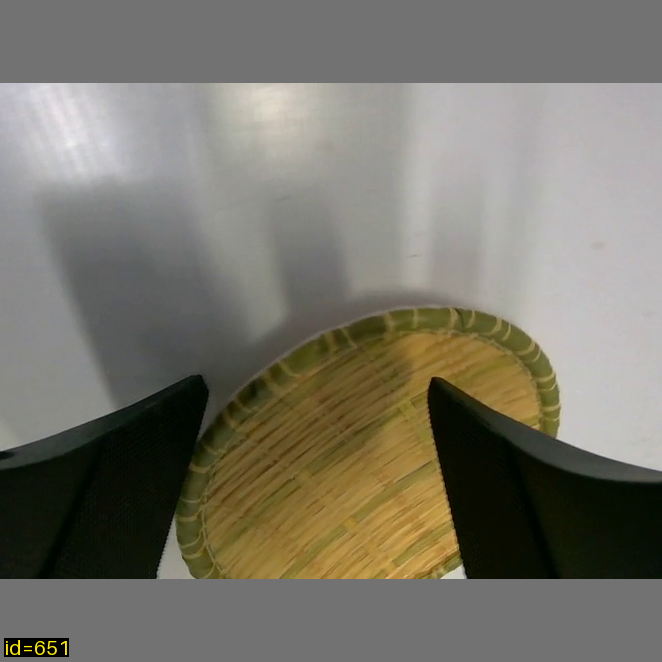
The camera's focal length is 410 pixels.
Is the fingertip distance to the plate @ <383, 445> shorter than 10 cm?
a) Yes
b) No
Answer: a) Yes
